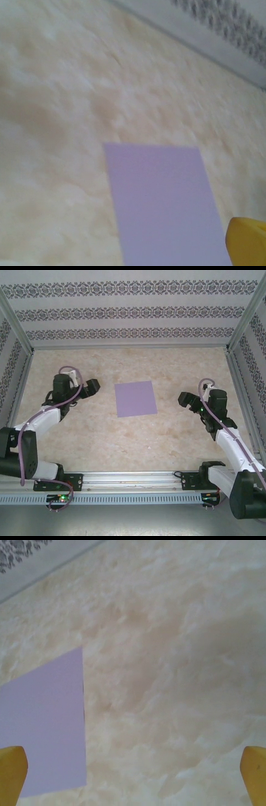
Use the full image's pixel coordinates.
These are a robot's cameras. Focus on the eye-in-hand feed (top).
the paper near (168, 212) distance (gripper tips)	0.229 metres
